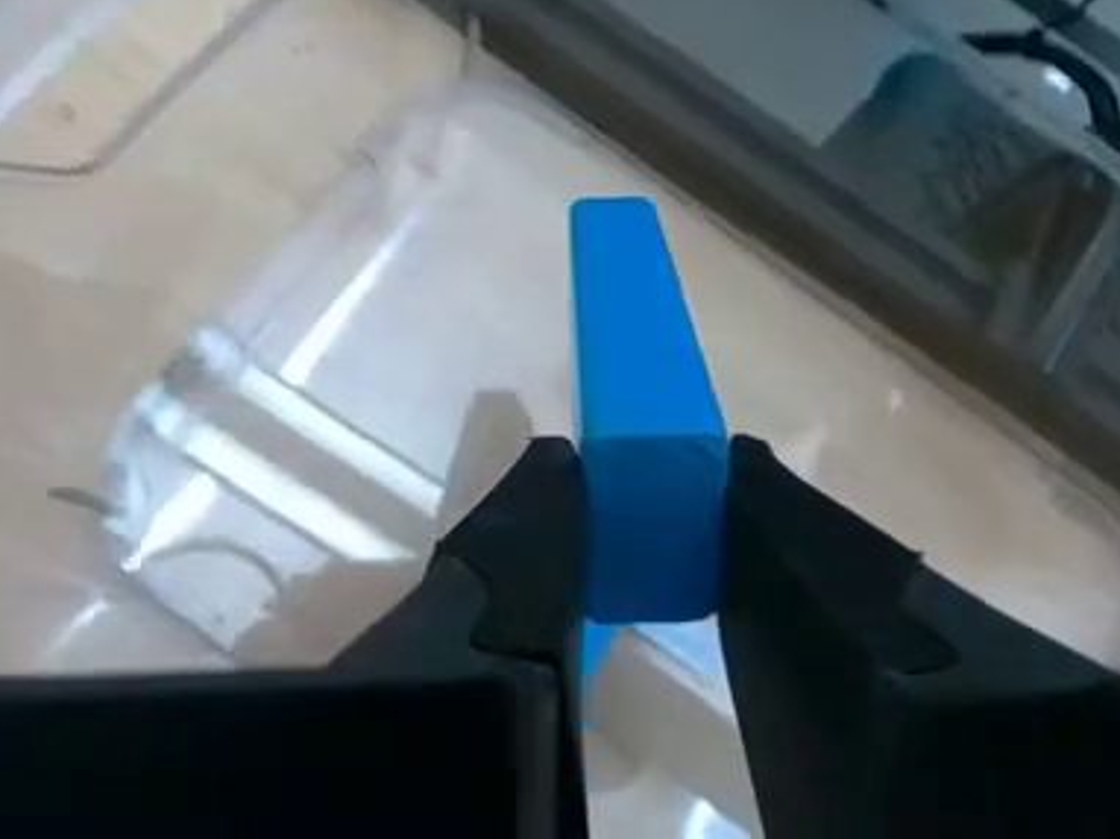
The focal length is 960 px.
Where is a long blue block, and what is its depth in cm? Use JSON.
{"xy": [652, 426], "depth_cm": 9.1}
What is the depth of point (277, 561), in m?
0.20
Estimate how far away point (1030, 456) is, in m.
0.24
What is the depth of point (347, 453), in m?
0.21
